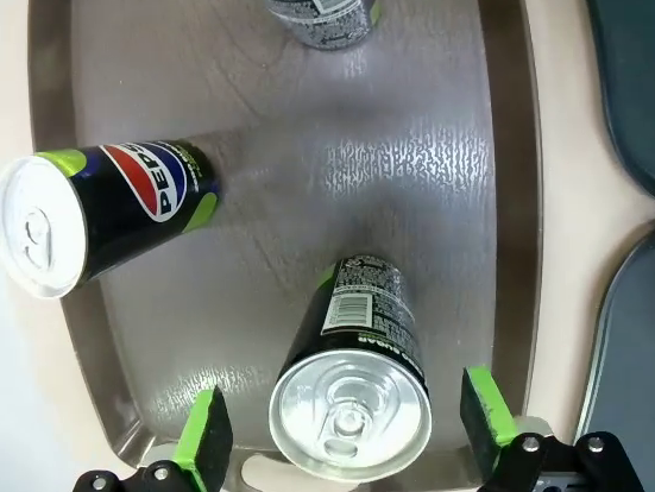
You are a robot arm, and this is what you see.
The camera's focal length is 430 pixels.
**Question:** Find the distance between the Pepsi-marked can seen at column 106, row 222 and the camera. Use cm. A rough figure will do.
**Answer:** Around 13 centimetres

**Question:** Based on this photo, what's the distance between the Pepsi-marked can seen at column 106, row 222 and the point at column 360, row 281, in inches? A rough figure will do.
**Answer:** Around 4 inches

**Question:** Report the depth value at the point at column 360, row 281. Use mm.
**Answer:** Around 187 millimetres

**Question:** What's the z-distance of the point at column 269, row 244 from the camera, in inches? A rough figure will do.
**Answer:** Around 9 inches

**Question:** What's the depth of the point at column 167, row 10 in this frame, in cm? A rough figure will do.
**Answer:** Around 21 centimetres

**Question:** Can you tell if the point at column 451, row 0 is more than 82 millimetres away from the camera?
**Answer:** Yes

